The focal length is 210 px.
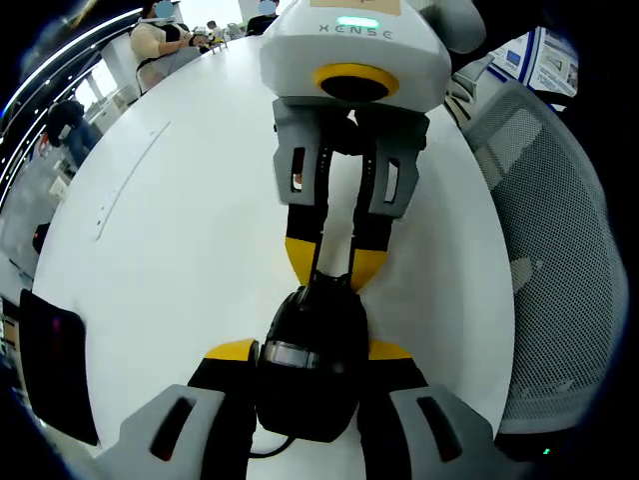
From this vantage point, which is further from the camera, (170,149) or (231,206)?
(170,149)

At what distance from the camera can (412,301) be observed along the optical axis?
0.534ft

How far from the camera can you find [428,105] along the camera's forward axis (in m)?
0.067

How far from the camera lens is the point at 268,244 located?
0.628 ft

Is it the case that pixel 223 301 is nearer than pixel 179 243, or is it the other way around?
pixel 223 301

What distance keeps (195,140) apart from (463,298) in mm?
424

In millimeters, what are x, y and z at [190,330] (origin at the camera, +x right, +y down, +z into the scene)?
(-114, 80, 159)

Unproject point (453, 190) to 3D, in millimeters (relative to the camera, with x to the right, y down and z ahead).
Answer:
(165, -63, 207)

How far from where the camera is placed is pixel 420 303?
0.529 ft

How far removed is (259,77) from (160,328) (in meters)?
0.541

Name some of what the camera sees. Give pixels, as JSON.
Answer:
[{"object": "grey mesh chair", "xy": [559, 260]}]

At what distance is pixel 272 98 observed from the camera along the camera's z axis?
319 mm

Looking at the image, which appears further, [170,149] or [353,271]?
[170,149]

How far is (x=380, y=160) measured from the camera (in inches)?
4.35

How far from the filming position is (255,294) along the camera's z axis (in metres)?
0.172

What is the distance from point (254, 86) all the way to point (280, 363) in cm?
50.2

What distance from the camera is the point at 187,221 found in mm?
210

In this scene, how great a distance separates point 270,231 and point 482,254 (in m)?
0.223
